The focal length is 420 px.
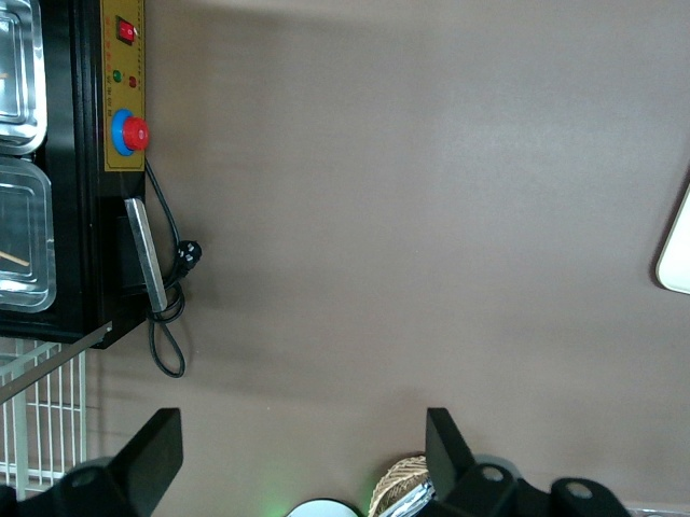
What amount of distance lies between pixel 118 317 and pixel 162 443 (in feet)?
1.598

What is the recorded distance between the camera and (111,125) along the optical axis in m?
0.490

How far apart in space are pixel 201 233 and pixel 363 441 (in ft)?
1.372

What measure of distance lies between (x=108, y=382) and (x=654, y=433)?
2.888ft

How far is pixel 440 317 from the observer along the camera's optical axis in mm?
627

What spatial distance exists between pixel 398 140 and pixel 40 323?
502mm

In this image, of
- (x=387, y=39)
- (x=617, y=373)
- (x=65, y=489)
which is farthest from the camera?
(x=617, y=373)

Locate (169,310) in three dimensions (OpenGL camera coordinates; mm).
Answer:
(-267, -70, -626)

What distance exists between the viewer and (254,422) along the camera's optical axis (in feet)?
2.235

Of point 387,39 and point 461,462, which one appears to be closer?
point 461,462

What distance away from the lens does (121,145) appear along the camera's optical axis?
50.7 centimetres

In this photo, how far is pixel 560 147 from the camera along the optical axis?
1.855 feet

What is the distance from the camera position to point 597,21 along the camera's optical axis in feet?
1.734

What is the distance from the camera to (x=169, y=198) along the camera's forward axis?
60.3cm

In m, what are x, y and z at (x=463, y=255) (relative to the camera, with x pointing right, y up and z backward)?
(0.166, 0.012, -0.603)

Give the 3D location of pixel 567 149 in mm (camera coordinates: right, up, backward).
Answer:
(299, 157, -566)

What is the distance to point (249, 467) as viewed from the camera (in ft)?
2.288

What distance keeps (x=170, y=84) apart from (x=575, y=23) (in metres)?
0.535

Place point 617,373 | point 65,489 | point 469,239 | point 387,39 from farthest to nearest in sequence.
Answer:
point 617,373
point 469,239
point 387,39
point 65,489

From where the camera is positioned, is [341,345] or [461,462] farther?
[341,345]

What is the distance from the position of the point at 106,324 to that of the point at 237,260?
0.190 meters

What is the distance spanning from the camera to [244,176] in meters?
0.589

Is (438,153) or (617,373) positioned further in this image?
(617,373)
